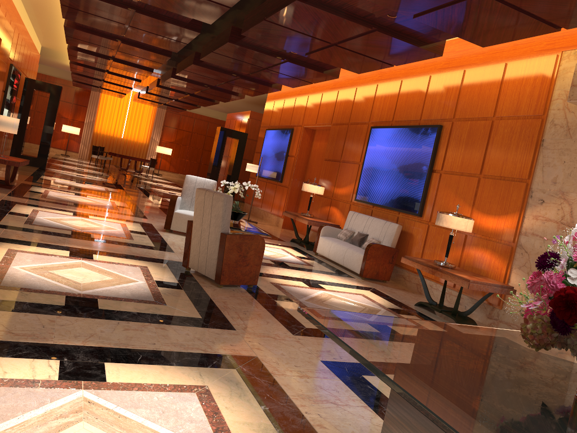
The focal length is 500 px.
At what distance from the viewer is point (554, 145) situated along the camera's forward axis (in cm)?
590

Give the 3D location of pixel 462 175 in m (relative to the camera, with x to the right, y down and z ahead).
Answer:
(2.50, -0.30, 7.16)

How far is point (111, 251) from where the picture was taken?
5.76m

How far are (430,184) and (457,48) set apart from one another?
85.2 inches

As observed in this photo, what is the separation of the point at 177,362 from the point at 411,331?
1635mm

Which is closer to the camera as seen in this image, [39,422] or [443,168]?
[39,422]

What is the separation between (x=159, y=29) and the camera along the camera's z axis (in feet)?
28.0

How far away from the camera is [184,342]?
3447 mm

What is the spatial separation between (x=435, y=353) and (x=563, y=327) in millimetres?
442

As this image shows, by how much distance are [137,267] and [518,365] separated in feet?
13.7

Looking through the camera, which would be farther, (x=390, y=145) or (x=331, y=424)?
(x=390, y=145)

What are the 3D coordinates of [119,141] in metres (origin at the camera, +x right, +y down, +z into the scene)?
(-8.95, -2.92, 26.39)

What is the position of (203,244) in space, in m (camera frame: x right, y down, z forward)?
(-0.91, 0.52, 5.37)

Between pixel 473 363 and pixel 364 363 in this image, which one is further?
pixel 473 363

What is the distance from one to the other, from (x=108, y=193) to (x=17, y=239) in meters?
6.74

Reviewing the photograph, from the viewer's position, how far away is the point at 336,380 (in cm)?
337

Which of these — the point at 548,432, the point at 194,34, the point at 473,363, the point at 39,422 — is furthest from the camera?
the point at 194,34

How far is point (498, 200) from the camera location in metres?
6.45

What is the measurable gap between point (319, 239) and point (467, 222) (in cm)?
349

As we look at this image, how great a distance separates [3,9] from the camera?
405 inches

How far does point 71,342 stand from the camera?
3038 mm

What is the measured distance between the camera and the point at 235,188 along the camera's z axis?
708cm

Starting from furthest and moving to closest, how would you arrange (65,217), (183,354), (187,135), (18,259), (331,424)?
1. (187,135)
2. (65,217)
3. (18,259)
4. (183,354)
5. (331,424)
